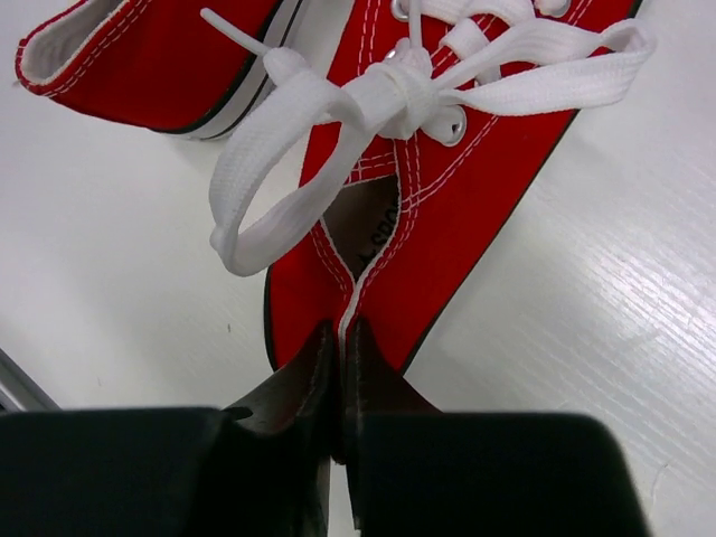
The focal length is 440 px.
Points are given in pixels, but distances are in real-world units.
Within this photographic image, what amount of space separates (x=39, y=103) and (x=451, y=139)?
0.22m

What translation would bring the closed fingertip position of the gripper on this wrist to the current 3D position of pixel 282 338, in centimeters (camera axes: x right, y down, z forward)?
(-2.1, 0.3, 0.1)

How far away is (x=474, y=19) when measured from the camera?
107 mm

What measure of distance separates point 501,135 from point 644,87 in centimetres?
6.6

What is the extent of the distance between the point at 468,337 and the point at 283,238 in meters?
0.11

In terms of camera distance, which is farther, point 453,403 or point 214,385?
point 214,385

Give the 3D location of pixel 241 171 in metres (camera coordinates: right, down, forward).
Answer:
(-0.021, -0.018, 0.079)

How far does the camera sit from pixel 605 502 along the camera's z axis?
3.0 centimetres

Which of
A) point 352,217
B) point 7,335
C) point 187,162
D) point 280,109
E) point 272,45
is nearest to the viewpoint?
point 280,109

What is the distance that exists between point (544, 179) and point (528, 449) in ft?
0.50

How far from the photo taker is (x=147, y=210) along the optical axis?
21.2 cm

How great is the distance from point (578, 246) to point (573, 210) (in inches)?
0.54

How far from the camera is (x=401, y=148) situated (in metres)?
0.12

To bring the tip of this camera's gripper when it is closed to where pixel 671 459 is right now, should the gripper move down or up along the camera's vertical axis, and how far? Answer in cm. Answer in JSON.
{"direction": "down", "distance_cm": 5.2}

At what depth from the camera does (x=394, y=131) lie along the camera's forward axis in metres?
0.10

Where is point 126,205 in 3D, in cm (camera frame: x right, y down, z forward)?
(-11.4, -3.3, 21.5)

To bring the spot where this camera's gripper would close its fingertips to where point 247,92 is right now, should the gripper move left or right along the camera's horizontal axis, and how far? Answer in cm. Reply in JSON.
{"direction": "left", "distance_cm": 3.9}

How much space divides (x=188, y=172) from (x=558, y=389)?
0.609ft

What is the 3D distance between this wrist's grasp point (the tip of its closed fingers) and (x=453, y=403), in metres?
0.07

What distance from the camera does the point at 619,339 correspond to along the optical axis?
165 millimetres

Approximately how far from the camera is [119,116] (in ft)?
0.49

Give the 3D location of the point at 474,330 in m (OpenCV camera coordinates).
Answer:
(0.046, 0.024, 0.179)

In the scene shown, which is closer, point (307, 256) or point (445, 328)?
point (307, 256)

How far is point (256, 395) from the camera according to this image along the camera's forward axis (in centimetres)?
8.4

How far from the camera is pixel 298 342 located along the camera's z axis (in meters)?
0.15

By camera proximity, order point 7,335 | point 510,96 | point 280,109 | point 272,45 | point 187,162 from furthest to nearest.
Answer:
1. point 7,335
2. point 187,162
3. point 272,45
4. point 510,96
5. point 280,109

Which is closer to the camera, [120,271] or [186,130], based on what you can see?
[186,130]
